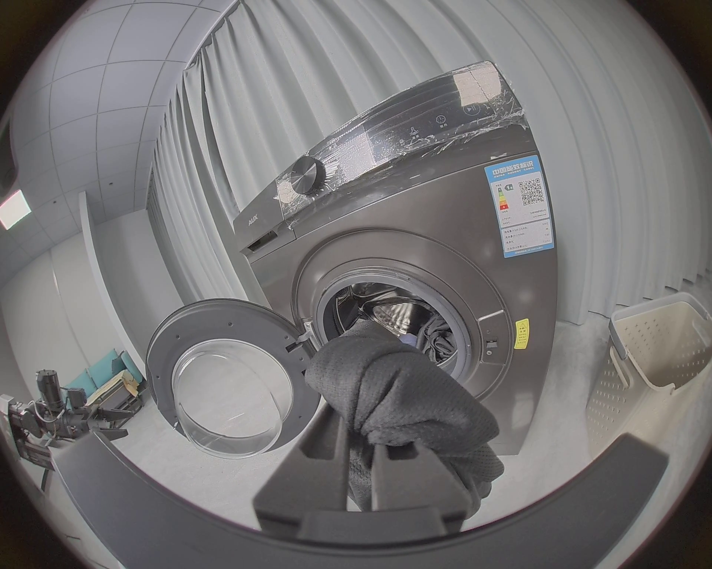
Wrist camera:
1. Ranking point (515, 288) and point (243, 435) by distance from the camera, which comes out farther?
point (243, 435)
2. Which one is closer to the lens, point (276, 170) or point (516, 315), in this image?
point (516, 315)
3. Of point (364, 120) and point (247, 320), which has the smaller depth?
point (364, 120)
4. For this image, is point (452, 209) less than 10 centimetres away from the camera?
nope
